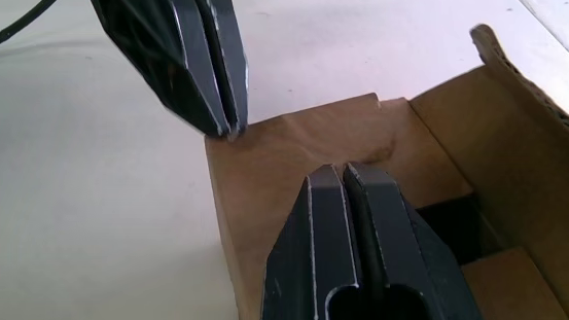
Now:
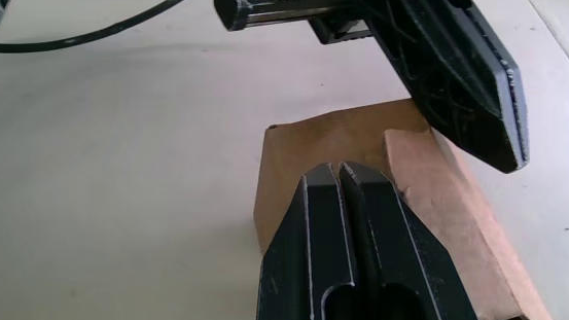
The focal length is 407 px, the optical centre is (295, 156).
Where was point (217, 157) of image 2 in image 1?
[180, 179]
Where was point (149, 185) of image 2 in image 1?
[104, 218]
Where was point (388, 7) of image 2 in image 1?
moved
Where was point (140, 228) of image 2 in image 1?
[94, 268]
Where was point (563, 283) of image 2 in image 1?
out of view
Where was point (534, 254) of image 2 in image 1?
hidden
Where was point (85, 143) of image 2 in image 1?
[32, 179]
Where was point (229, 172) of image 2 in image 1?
[194, 193]
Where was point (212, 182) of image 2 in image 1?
[175, 207]
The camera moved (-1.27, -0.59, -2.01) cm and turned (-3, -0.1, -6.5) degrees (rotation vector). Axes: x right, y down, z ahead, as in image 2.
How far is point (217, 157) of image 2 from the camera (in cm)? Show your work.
In image 1: (180, 179)
Lens distortion: small
Corrected for the turn = (180, 179) rotated by (3, 0.1, 6.5) degrees = (180, 145)
Parallax in x = 180 - 217 = -37 px
Pixels from centre = 180 - 295 = -115 px
Depth = (focal length · move right - pixels from centre · move ahead) / parallax = (407 · (-1.27) - (-115) · (-2.01)) / (-37) = (-516.89 - 231.15) / (-37) = -748.04 / (-37) = 20.2 cm
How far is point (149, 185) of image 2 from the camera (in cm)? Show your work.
In image 1: (104, 218)
Lens distortion: small
Corrected for the turn = (104, 218) rotated by (3, 0.1, 6.5) degrees = (101, 175)
Parallax in x = 101 - 149 = -48 px
Pixels from centre = 101 - 295 = -194 px
Depth = (focal length · move right - pixels from centre · move ahead) / parallax = (407 · (-1.27) - (-194) · (-2.01)) / (-48) = (-516.89 - 389.94) / (-48) = -906.83 / (-48) = 18.9 cm
